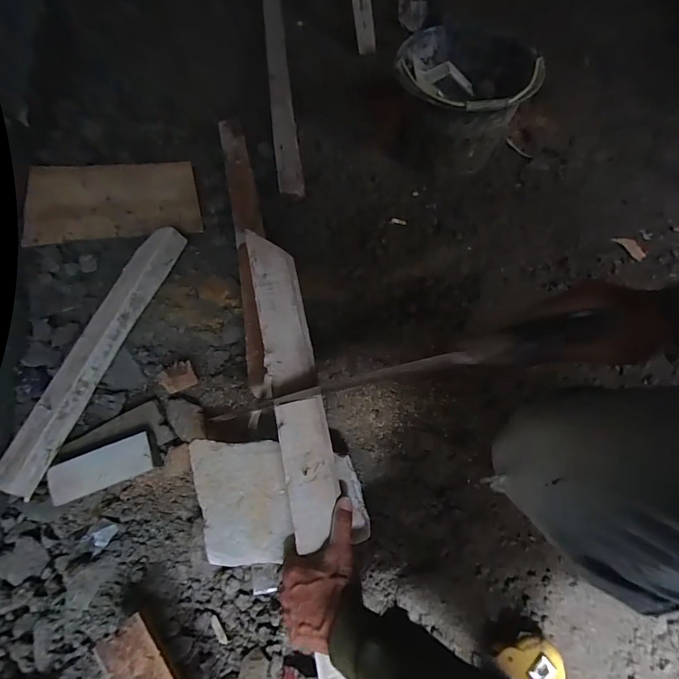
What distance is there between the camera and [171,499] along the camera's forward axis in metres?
0.589

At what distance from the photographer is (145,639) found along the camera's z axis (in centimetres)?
44.0

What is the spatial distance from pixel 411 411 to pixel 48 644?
1.849ft

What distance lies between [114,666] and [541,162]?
3.778ft

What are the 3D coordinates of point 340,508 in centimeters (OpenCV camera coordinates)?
(0.1, 19.5, 45.9)

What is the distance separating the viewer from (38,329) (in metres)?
0.691

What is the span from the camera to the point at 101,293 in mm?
709

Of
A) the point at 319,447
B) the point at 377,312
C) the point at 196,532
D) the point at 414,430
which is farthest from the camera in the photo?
the point at 377,312

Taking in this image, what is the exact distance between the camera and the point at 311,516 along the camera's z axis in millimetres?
461

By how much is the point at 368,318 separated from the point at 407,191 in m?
0.347

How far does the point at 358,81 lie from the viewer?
3.402 feet

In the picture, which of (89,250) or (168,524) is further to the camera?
(89,250)

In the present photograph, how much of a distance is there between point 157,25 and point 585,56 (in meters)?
1.357

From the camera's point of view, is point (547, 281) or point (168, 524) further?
point (547, 281)

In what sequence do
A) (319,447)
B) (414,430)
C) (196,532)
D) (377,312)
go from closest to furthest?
(319,447), (196,532), (414,430), (377,312)

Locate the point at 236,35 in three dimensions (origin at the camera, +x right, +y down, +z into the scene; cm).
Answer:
(-33.6, -99.8, 130.4)

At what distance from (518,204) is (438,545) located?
69.0cm

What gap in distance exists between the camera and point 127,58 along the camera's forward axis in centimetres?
107.3

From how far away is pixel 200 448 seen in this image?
51.7cm

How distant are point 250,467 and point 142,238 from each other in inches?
20.11

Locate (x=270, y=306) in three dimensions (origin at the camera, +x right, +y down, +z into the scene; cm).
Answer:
(-9.3, -4.4, 53.6)

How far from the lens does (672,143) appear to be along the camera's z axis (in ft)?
3.187

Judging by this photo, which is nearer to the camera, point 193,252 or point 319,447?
point 319,447
